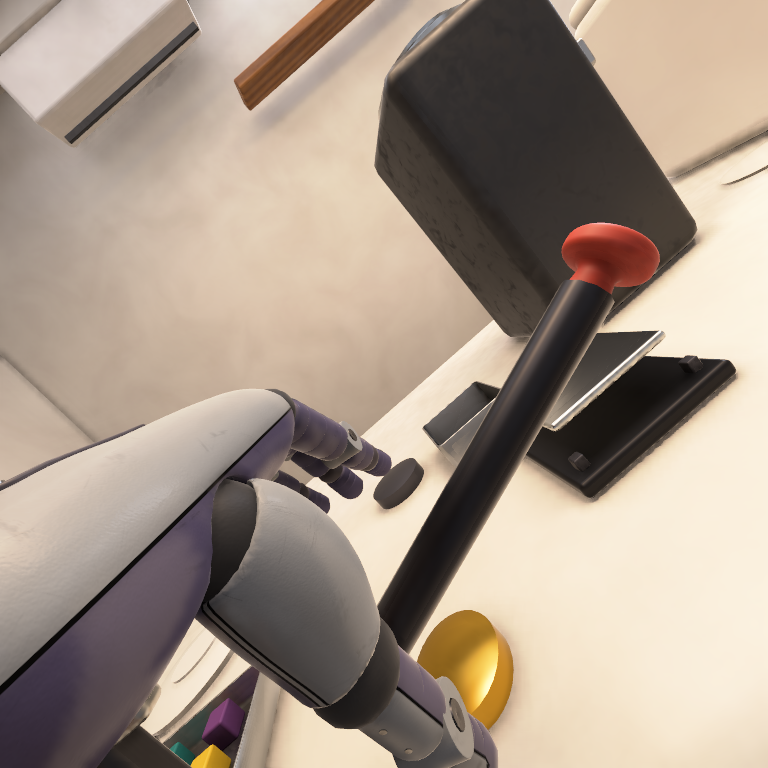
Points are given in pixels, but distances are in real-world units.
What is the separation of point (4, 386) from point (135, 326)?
64.3cm

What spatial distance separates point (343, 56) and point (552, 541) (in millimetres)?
2435

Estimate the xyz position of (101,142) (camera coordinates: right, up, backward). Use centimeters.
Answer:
(-142.5, 121.8, -182.2)

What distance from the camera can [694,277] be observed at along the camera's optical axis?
51.5 cm

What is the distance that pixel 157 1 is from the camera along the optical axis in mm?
1535

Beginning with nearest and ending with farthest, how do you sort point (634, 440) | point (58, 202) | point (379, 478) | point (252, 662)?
point (252, 662) → point (634, 440) → point (379, 478) → point (58, 202)

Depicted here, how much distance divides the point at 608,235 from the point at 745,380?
30.1 cm

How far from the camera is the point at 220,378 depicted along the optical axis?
2003 mm

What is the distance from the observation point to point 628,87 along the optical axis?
3.000ft

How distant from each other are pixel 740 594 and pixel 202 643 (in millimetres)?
776

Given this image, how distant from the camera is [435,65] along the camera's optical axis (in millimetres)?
526

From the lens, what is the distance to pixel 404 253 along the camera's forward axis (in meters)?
2.02

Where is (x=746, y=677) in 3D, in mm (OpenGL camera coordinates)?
(179, -145, -178)

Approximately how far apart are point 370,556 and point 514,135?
66.5 centimetres

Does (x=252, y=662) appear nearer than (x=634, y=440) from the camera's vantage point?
Yes

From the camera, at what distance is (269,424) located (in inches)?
4.17

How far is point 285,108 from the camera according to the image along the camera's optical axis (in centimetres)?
187.9

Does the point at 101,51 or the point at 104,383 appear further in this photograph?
the point at 104,383

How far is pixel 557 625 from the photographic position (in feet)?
0.86

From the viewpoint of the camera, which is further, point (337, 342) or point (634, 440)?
point (337, 342)

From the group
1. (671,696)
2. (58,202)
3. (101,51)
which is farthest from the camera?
(58,202)

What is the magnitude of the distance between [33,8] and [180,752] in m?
2.54

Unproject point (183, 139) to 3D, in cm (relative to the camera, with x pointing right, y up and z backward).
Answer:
(-102.9, 125.4, -185.4)
